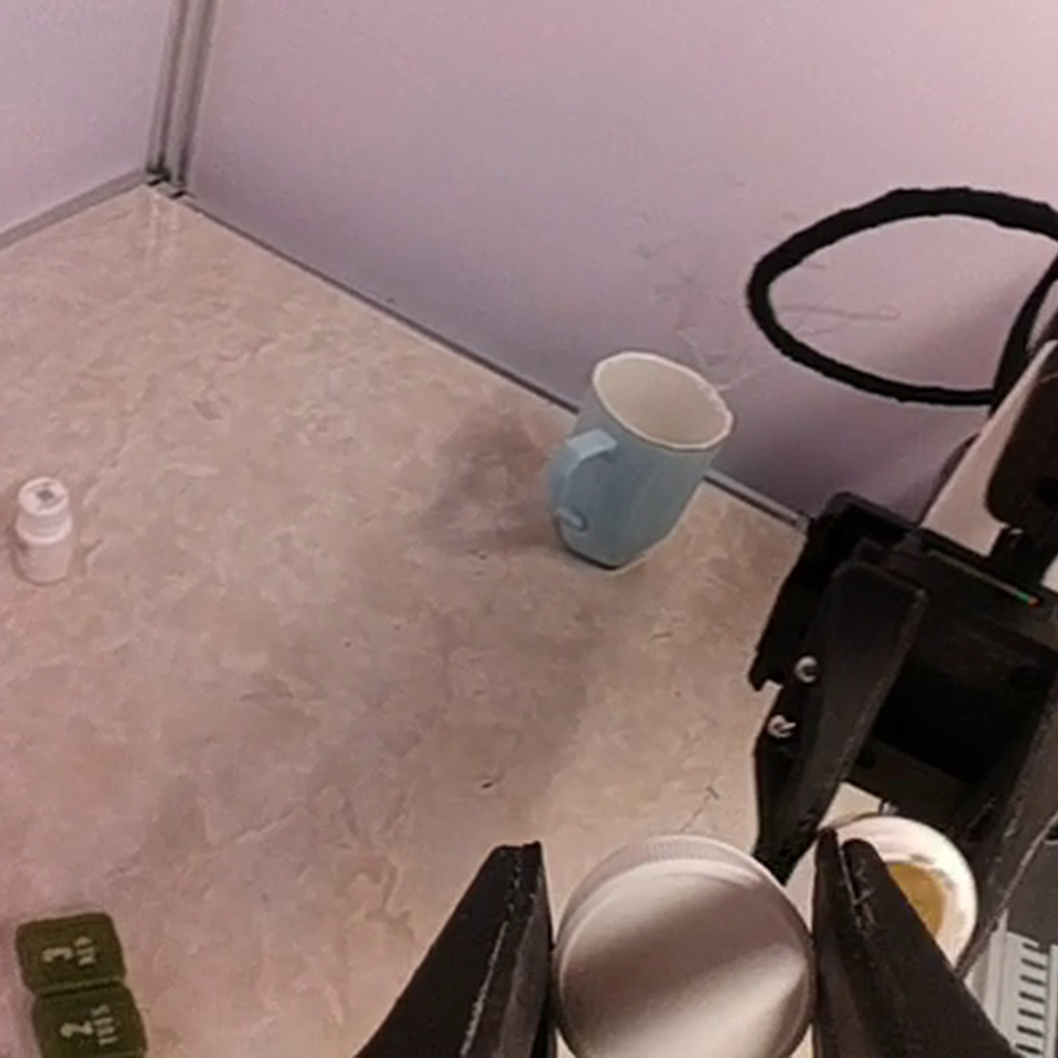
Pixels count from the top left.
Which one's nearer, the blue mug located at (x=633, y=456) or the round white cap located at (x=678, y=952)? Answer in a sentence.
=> Depth-wise, of the blue mug located at (x=633, y=456) and the round white cap located at (x=678, y=952), the nearer is the round white cap.
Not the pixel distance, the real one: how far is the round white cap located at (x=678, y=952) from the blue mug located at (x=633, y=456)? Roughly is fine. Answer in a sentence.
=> distance from the round white cap located at (x=678, y=952) to the blue mug located at (x=633, y=456) is roughly 420 millimeters
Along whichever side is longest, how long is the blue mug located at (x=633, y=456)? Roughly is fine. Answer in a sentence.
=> At full length, the blue mug located at (x=633, y=456) measures close to 130 millimeters.
